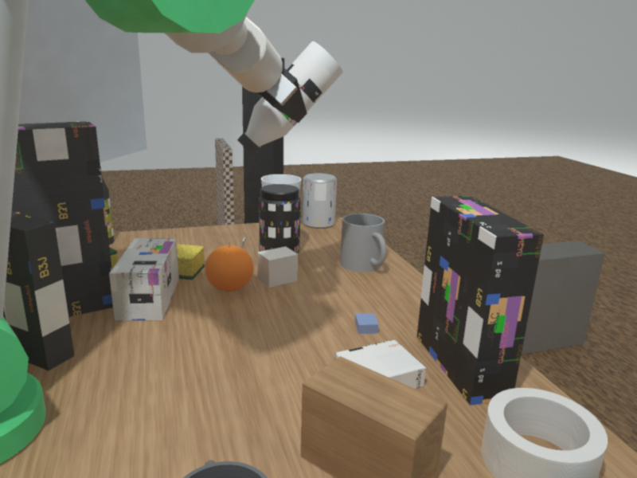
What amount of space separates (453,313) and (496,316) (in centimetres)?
6.9

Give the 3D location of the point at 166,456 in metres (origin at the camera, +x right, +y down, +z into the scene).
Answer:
(-0.146, 0.209, 0.501)

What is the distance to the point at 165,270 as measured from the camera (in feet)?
2.516

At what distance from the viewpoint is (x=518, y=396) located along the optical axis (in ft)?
1.735

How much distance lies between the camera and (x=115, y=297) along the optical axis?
0.730 m

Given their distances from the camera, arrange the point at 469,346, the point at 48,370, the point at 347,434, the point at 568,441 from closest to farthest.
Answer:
the point at 347,434, the point at 568,441, the point at 469,346, the point at 48,370

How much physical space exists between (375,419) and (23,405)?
34.6 centimetres

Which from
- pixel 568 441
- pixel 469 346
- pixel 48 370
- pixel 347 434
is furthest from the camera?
pixel 48 370

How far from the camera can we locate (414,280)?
0.910 m

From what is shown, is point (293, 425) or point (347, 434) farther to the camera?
point (293, 425)

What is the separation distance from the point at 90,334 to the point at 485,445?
0.516 metres

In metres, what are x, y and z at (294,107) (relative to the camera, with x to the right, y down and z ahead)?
(-0.028, -0.153, 0.604)

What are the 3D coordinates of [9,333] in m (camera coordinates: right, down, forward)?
(-0.277, 0.085, 0.468)

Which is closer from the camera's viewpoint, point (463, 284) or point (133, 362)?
point (463, 284)

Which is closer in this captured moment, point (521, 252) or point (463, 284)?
point (521, 252)

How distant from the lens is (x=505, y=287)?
543 mm

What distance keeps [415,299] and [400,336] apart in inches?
4.84

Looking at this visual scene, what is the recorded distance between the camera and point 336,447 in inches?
18.51

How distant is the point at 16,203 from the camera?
669 millimetres

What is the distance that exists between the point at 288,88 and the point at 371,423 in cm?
33.5

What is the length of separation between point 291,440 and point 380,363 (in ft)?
0.474

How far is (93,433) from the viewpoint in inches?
20.77

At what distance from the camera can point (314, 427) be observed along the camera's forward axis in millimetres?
481
